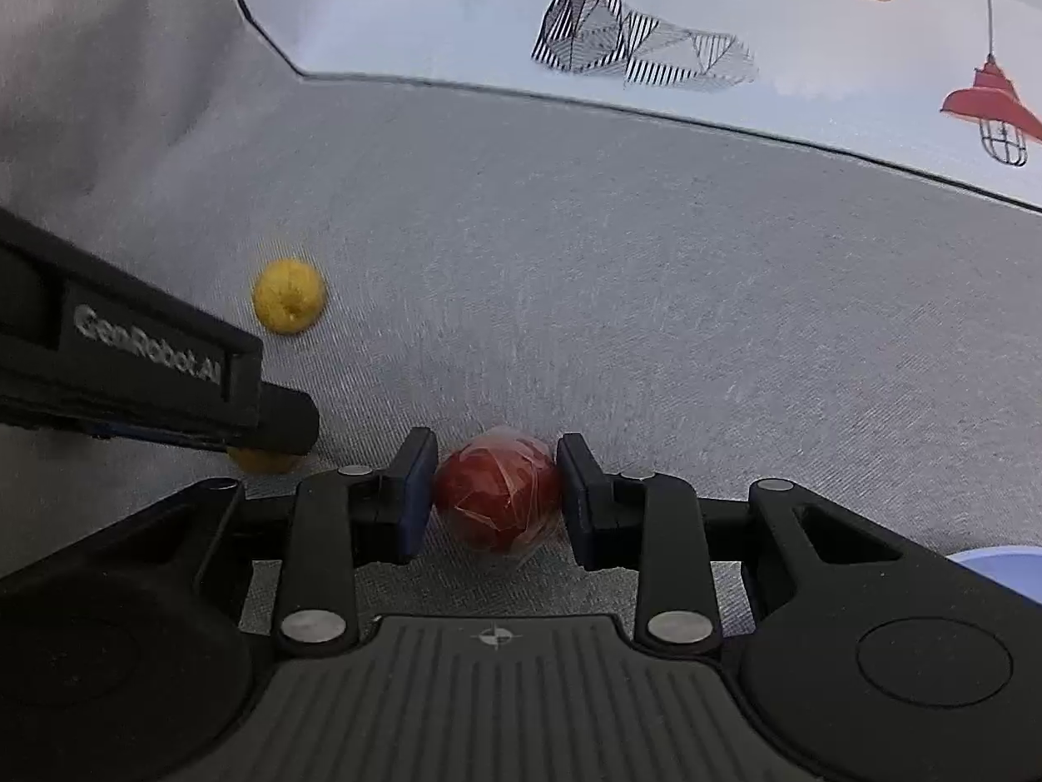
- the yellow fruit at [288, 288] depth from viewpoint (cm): 21.2
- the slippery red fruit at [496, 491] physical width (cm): 2.7
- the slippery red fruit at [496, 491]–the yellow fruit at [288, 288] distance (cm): 12.3
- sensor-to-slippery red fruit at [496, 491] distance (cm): 12.4
